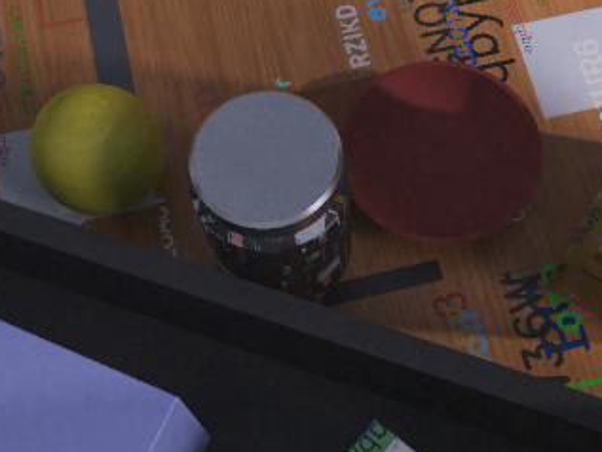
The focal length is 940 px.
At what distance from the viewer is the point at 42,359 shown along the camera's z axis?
382mm

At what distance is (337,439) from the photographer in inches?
17.82

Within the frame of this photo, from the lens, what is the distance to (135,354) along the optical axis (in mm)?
475

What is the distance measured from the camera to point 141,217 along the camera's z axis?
1.667 ft

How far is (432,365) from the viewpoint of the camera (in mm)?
391

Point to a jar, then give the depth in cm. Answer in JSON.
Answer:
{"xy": [274, 192], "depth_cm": 39.1}

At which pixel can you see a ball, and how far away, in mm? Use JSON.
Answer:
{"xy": [97, 149], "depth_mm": 455}
